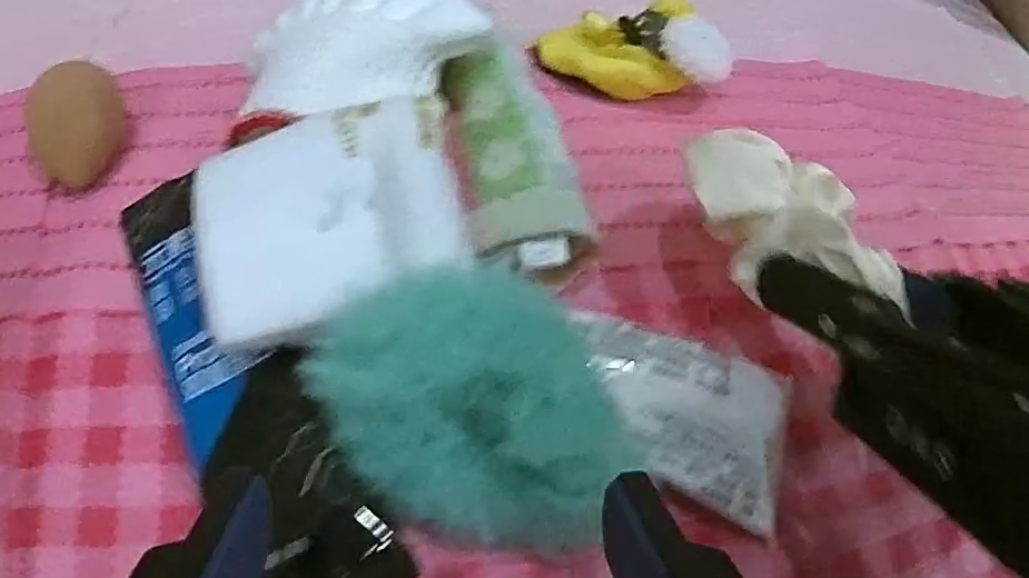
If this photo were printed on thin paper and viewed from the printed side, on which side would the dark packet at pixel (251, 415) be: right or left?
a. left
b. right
a

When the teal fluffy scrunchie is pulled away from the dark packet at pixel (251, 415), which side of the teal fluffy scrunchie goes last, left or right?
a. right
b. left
b

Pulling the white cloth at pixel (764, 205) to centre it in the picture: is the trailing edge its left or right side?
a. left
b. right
b

